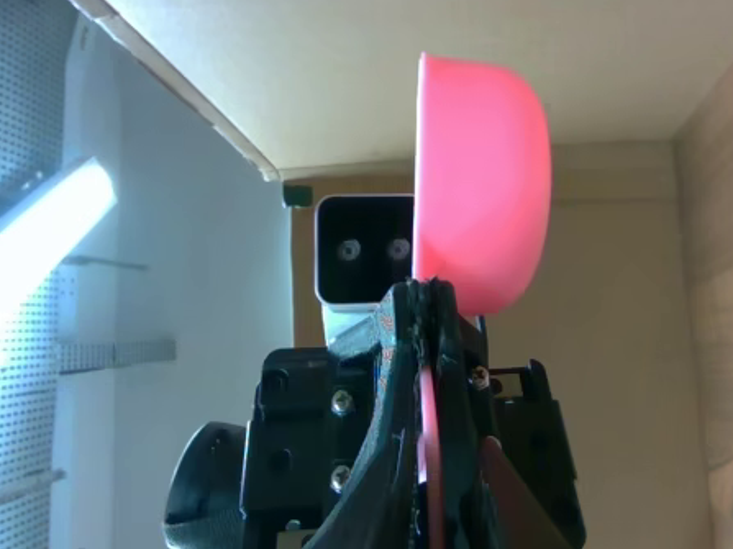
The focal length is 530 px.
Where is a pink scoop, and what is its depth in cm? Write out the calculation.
Pixel: (484, 158)
Endpoints: (480, 314), (485, 65)
Size in pixels = √((485 − 480)² + (314 − 65)²) = 249 px
Physical size ≈ 6.2 cm
Depth = focal length × physical size / size in pixels = 530 × 6.2 / 249 = 13.2 cm
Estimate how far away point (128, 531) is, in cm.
212.9
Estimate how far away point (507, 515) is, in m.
0.065
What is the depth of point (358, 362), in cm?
15.5
